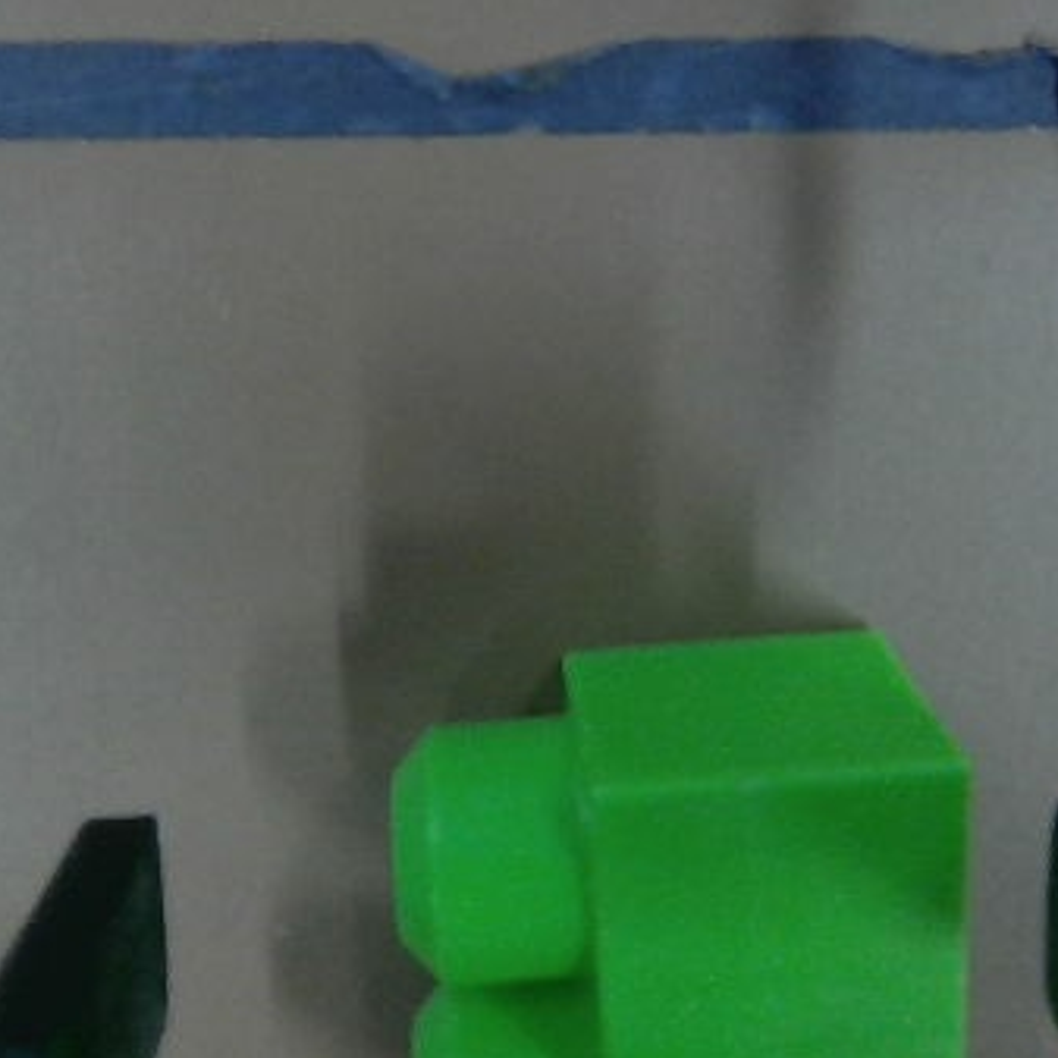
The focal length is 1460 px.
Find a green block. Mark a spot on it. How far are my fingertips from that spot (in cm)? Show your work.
Where the fingertips would meet: pixel (597, 846), depth ≈ 16.0 cm
Green block: pixel (695, 871), depth ≈ 14.2 cm
Forward = object depth − fingertip depth = 14.2 − 16.0 = -1.8 cm
Right of the fingertips ≈ 0.8 cm
Down from the fingertips ≈ -0.4 cm
Straight-line distance = √(forward² + right² + down²) = √((-1.8)² + 0.8² + (-0.4)²) = 2.0 cm
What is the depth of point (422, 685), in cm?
17.2
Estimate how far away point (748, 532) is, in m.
0.17
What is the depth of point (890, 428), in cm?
16.8
